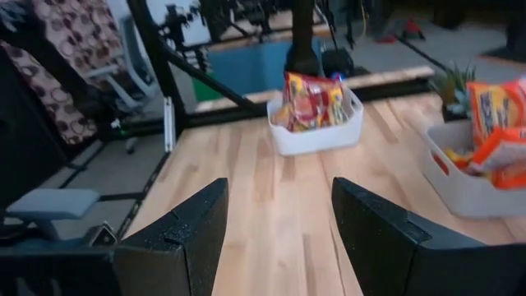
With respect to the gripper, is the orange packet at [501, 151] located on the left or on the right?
Right.
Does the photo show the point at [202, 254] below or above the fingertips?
Below.
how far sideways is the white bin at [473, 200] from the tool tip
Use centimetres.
27.2 centimetres right.
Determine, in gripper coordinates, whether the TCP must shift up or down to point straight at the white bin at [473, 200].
Down.
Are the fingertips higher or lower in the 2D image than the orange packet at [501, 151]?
Lower.
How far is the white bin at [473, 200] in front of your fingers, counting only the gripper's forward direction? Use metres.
0.209 metres.
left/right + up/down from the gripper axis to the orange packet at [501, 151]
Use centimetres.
28.5 centimetres right, 6.6 centimetres down.
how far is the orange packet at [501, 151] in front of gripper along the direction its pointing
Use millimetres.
208 millimetres.
